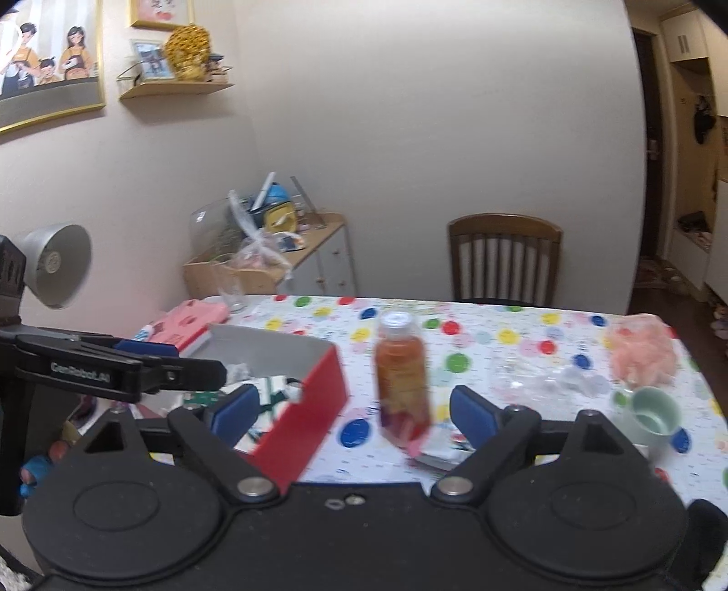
How far does the camera sit from the surface at x=292, y=229? In inches, please. Digits only.
Answer:
48.4
Can the camera see the pink fluffy puff right now? True or false?
Answer:
true
Point to the orange bottle, then give the depth in inches.
Answer:
x=403, y=378, 14.1 inches
